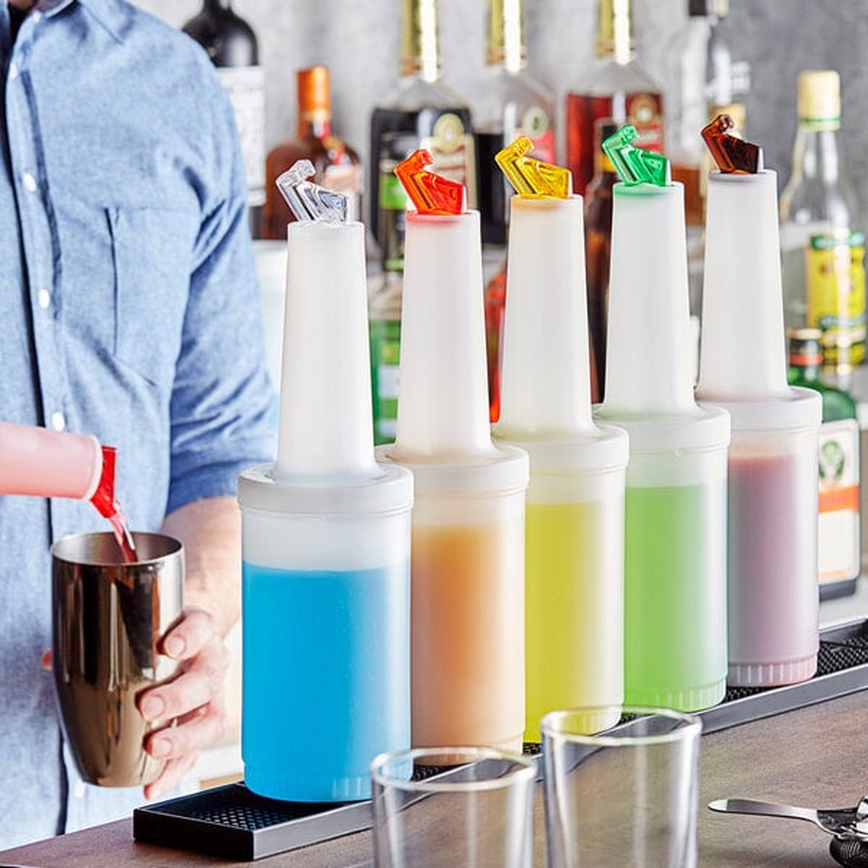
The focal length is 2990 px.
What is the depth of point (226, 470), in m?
2.19
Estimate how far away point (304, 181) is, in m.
1.50
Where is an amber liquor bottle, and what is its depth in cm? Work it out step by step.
Pixel: (313, 149)
Opposite edges: (284, 237), (327, 70)
Span in the image = √((327 - 284)² + (237 - 70)²) = 172 px
Real span ≈ 15.2 cm
Depth = focal length · real span / span in the image = 2990 · 15.2 / 172 = 264.2 cm
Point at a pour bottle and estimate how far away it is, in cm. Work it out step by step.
Pixel: (326, 538)
Opposite edges: (313, 169), (321, 799)
Span in the image = √((321 - 313)² + (799 - 169)²) = 630 px
Real span ≈ 31.6 cm
Depth = focal length · real span / span in the image = 2990 · 31.6 / 630 = 150.0 cm
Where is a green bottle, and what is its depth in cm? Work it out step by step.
Pixel: (831, 467)
Opposite edges: (813, 329), (845, 595)
Span in the image = √((845 - 813)² + (595 - 329)²) = 268 px
Real span ≈ 23.4 cm
Depth = focal length · real span / span in the image = 2990 · 23.4 / 268 = 261.1 cm
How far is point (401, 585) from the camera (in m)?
1.50
